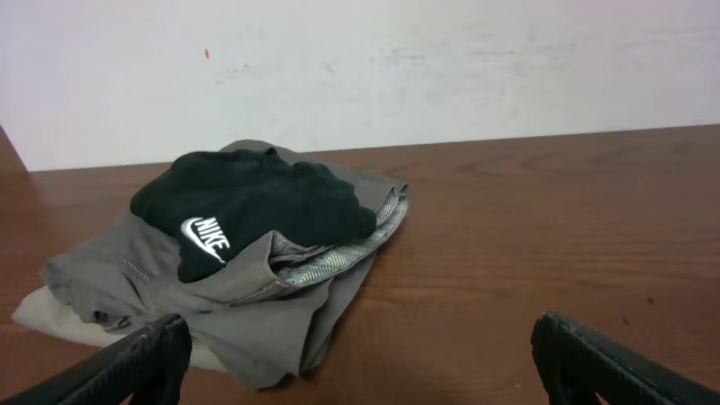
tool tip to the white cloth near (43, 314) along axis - 16 cm
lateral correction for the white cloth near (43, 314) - left
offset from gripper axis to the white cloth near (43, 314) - left 27 cm / down 14 cm
